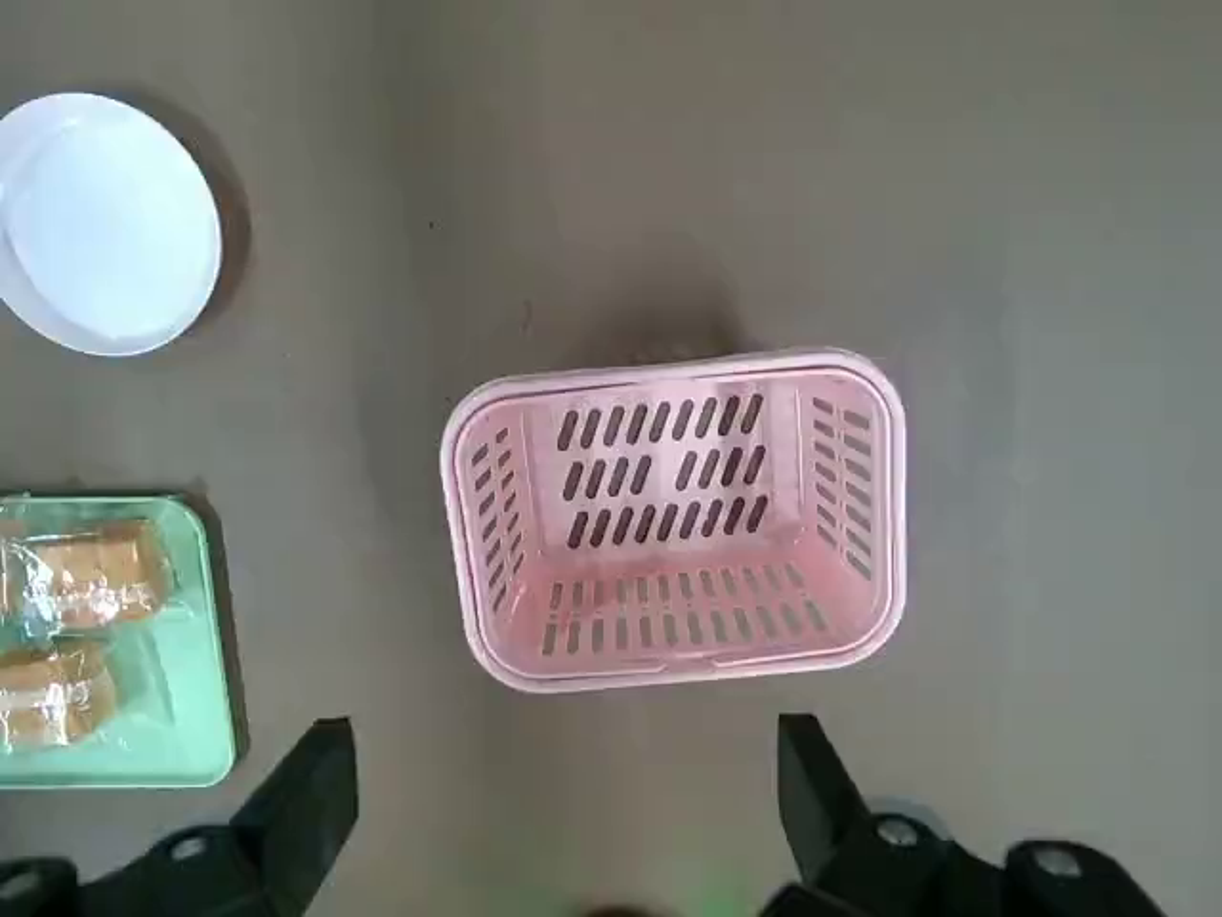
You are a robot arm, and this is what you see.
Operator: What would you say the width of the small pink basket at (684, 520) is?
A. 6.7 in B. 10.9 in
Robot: B
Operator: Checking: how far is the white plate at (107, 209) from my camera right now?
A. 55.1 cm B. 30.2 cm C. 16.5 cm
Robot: A
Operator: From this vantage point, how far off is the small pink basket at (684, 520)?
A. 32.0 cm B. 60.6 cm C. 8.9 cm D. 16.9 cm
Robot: B
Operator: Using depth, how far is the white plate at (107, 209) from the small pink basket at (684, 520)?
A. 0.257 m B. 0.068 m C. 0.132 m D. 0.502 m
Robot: D
